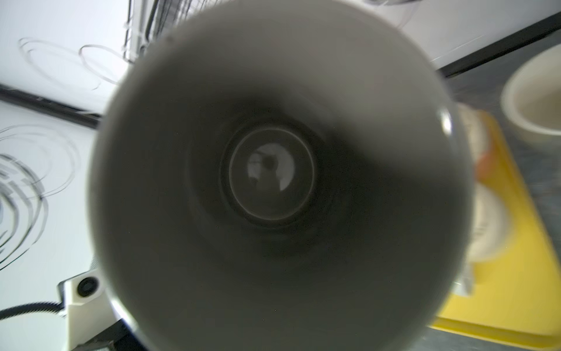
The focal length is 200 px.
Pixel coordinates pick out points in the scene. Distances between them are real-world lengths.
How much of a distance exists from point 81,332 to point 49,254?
525 mm

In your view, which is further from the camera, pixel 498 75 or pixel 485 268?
pixel 498 75

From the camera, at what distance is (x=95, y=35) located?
38.1 centimetres

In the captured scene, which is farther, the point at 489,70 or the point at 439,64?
the point at 439,64

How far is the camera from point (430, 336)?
264mm

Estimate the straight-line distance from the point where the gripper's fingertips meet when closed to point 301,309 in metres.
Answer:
0.033

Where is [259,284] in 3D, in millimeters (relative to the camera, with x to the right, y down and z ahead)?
(-6, 40, 76)

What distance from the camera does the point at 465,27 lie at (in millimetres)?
293

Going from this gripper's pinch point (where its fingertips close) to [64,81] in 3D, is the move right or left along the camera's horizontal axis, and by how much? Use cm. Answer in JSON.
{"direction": "left", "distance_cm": 55.7}

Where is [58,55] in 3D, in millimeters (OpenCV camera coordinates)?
(-487, -253, 443)

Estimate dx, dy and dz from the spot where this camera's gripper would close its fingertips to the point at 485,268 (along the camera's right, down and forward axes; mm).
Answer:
(259, 57, 144)

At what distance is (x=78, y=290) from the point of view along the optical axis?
9.44 inches

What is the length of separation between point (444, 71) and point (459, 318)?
352 millimetres

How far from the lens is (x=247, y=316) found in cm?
6.0

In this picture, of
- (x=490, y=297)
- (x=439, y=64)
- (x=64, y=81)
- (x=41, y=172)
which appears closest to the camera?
(x=490, y=297)

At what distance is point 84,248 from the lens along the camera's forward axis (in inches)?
23.58

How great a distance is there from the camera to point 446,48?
32.4 cm

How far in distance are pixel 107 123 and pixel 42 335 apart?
85.8 centimetres

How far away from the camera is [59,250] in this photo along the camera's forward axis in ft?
1.864

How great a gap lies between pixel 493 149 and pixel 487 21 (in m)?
0.180

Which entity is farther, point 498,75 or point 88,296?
point 498,75

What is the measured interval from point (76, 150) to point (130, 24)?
52.9 centimetres

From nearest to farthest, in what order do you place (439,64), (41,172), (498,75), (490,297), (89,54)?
(490,297)
(498,75)
(439,64)
(89,54)
(41,172)

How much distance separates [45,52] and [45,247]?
483 mm

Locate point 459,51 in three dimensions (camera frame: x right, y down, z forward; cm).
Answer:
(30.4, -18.9, 32.1)

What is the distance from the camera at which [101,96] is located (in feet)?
1.852

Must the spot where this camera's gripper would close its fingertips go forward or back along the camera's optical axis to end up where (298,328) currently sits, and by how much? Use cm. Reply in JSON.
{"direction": "back", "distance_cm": 3.4}
